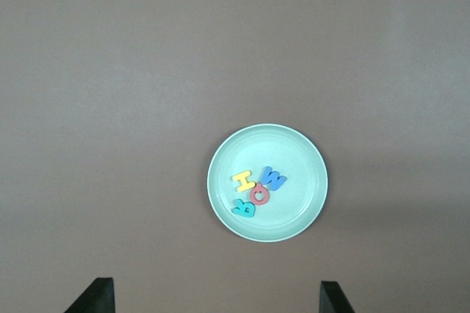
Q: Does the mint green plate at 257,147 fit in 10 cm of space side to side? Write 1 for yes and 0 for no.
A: 0
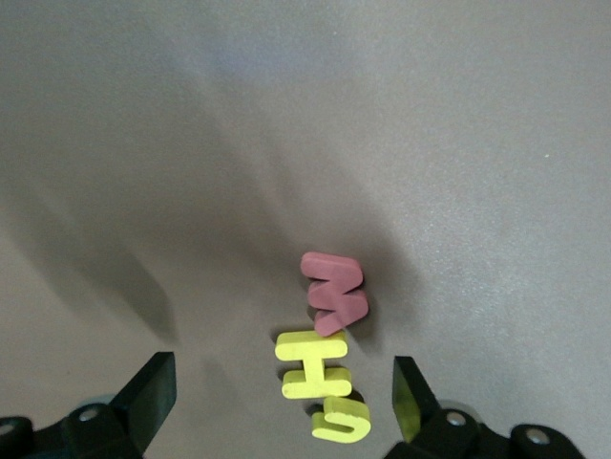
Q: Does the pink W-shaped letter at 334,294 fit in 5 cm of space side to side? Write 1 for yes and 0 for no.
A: 1
